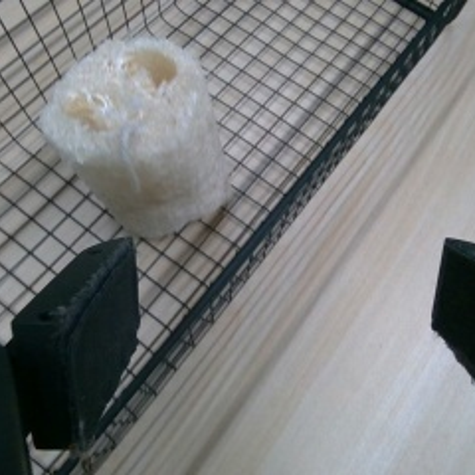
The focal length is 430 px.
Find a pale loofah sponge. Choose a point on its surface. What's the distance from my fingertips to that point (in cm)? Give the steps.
Where the fingertips would meet: at (286, 266), depth ≈ 11.4 cm
Pale loofah sponge: at (127, 125), depth ≈ 14.3 cm
Ahead = object depth - fingertip depth = 14.3 - 11.4 = 2.9 cm
Right of the fingertips ≈ -5.0 cm
Down from the fingertips ≈ -4.5 cm
Total distance = √(ahead² + right² + down²) = √(2.9² + (-5.0)² + (-4.5)²) = 7.3 cm
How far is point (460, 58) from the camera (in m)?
0.28
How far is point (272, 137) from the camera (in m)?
0.24
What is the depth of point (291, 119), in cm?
25.0
